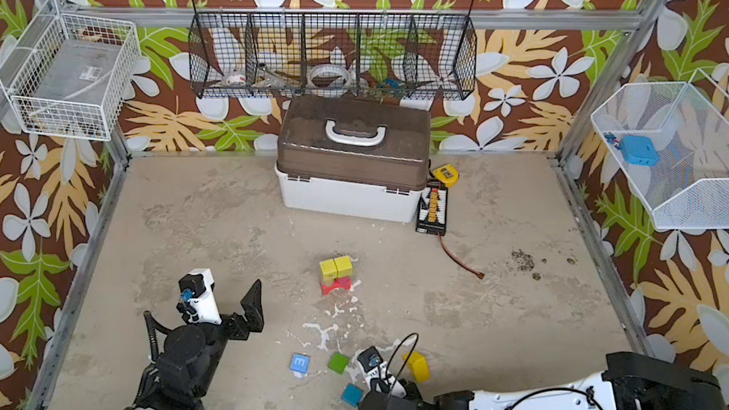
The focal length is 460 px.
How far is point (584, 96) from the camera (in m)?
1.130
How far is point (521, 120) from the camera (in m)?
1.188
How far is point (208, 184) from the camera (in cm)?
117.0
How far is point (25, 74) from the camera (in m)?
0.807
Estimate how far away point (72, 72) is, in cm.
88.0
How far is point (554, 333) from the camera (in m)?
0.944
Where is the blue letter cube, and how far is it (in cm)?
(299, 361), 87.0 cm
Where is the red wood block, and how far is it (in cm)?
(338, 282), 95.5 cm
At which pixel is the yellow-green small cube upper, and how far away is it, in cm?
(343, 265), 91.9 cm
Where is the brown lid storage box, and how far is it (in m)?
(362, 158), 0.935 m
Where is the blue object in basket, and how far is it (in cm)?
(638, 150), 86.9 cm
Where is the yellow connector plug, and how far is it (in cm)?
(446, 174), 116.1 cm
